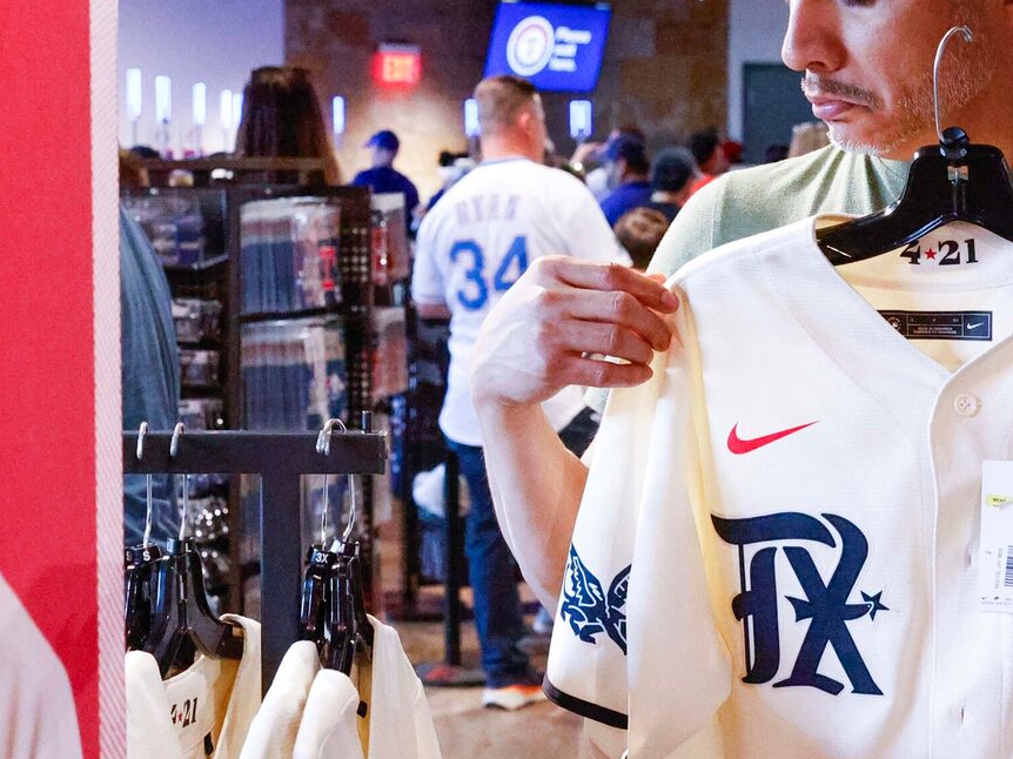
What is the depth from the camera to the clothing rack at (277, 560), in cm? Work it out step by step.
Edge pixels: (124, 467), (389, 467)
Actual size across the line of sight ≈ 28.8 cm
Size in pixels = 389 − 124 = 265 px
Focal length ≈ 1800 px
Depth = focal length × actual size ÷ size in pixels = 1800 × 28.8 ÷ 265 = 195.6 cm
